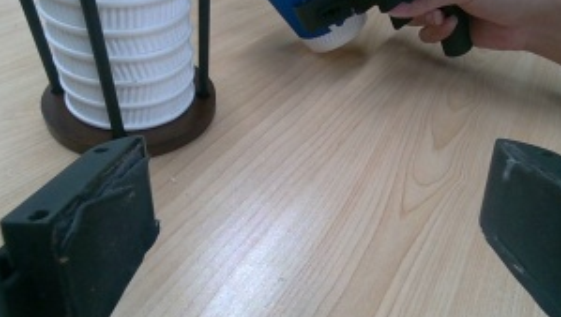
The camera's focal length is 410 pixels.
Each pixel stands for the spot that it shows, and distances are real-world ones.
[request] What's the straight distance from the spot at x=492, y=134 over to the spot at x=25, y=246?
[reply] 30.8 cm
[request] the spot at x=338, y=241 or the spot at x=430, y=134 nearer to camera
[reply] The spot at x=338, y=241
[request] What's the range from the camera to the spot at x=515, y=167?
[reply] 7.9 cm
[request] Measure how far the spot at x=498, y=316 and the spot at x=197, y=89 are from each other.
[reply] 21.7 cm
